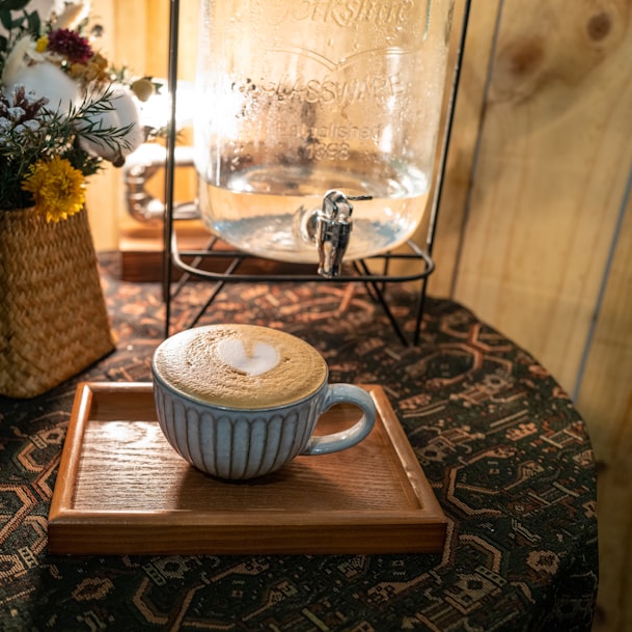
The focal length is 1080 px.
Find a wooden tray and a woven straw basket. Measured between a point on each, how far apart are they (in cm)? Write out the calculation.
Wooden tray: pixel (232, 516), depth ≈ 64.9 cm
Woven straw basket: pixel (20, 305), depth ≈ 77.3 cm
Offset across the image ≈ 19.4 cm
Depth offset = 77.3 − 64.9 = 12.4 cm
Total distance = √(offset across the image² + depth offset²) = √(19.4² + 12.4²) = 23.0 cm
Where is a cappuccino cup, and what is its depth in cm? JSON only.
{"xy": [248, 399], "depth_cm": 63.7}
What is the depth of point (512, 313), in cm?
103.1
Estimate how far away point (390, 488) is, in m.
0.69
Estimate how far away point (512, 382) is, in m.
0.84
